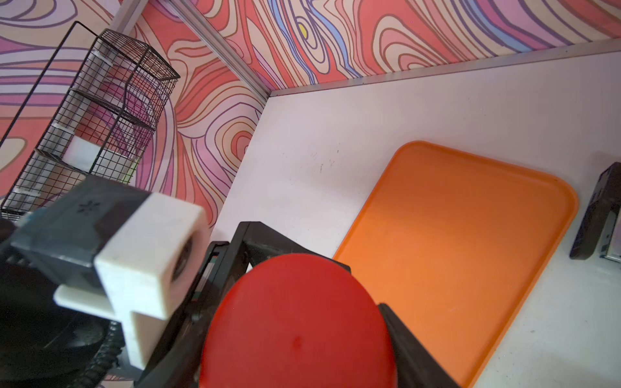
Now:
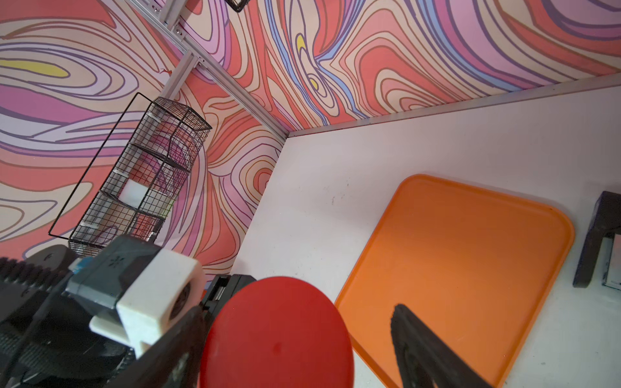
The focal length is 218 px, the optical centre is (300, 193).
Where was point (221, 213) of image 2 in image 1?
[195, 180]
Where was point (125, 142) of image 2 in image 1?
[65, 88]
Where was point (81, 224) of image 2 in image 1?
[15, 190]
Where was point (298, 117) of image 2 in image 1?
[282, 73]
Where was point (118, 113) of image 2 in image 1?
[51, 49]
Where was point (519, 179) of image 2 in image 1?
[523, 148]
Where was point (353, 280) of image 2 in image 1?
[342, 251]
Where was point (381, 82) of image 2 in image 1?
[381, 33]
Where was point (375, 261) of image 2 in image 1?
[367, 232]
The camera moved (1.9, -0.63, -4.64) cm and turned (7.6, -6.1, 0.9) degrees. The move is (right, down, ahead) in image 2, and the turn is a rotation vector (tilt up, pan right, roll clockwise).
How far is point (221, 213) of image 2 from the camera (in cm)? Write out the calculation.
Match in image 1: (195, 180)
Lens distortion: small
With the camera's turn undone = (195, 180) rotated by (-7.6, 6.1, -0.9) degrees = (222, 210)
Disparity in y = 210 - 213 = -3 px, too small to triangulate
Estimated depth ≈ 75.3 cm
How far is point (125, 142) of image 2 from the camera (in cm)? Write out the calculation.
Match in image 1: (65, 88)
Lens distortion: small, but non-square pixels can throw off triangulation
Estimated depth ≈ 56.0 cm
